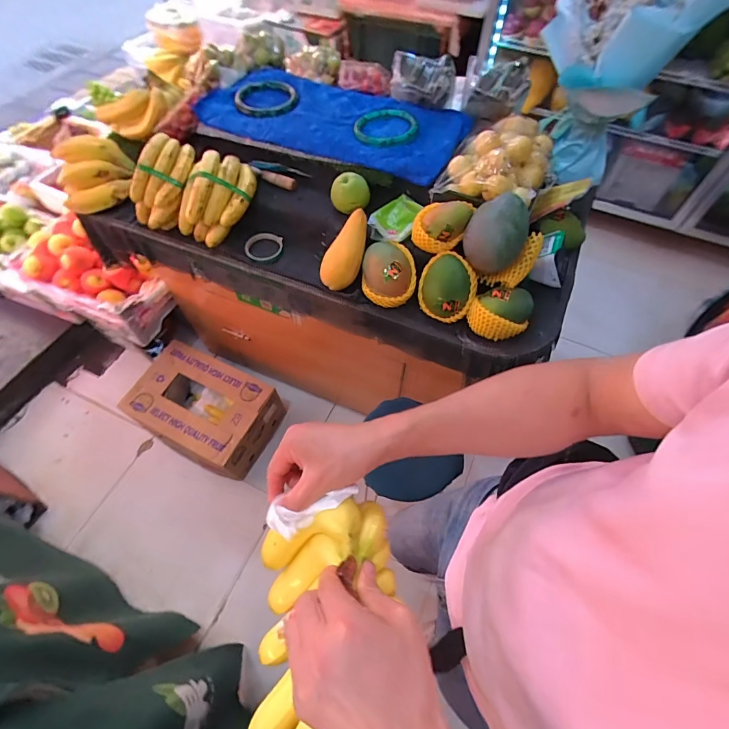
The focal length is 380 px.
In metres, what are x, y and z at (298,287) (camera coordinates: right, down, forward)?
(-0.150, -0.173, 0.869)

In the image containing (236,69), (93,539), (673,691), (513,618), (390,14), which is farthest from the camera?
(390,14)

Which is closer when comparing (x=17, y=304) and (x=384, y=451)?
(x=384, y=451)

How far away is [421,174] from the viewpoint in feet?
2.824

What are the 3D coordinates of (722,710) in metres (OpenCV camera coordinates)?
(0.161, 0.155, 0.173)

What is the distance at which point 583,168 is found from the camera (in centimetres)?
104.3

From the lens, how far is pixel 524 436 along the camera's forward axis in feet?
1.270

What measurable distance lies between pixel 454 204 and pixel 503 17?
5.197ft

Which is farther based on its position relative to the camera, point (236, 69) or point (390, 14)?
point (390, 14)

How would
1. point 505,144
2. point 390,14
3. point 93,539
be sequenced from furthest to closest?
point 390,14, point 93,539, point 505,144

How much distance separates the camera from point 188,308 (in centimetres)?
149.7

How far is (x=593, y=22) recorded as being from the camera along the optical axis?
0.846 m

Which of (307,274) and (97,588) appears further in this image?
(97,588)

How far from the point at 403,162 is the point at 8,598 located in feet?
4.267

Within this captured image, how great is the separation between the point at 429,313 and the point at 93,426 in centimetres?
159.5

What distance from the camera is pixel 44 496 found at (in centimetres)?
150.4

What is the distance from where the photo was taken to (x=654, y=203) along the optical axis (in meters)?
1.980

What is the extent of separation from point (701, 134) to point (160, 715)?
2.723 metres

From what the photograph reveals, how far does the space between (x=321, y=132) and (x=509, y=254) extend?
56.1 centimetres

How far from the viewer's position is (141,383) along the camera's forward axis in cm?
146.6

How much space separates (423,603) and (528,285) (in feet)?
3.555

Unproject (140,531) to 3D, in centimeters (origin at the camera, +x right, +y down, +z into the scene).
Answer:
(-82.2, 61.3, 140.9)

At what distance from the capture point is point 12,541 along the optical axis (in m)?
1.084
